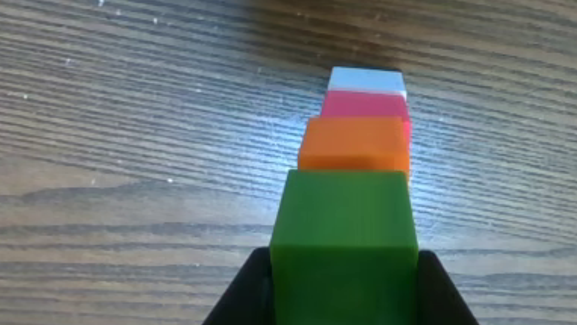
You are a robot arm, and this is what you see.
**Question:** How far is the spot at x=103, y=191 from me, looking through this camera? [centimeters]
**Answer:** I'd estimate 21.6 centimeters.

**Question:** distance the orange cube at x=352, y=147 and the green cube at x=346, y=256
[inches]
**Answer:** Close to 1.4 inches.

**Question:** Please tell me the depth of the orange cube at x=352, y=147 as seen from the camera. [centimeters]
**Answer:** I'd say 11.7 centimeters.

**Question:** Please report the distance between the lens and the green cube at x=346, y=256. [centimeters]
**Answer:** Depth: 8.6 centimeters.

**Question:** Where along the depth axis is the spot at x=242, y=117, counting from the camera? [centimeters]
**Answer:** The depth is 19.4 centimeters.

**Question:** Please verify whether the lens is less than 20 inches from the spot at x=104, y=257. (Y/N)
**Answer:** Y

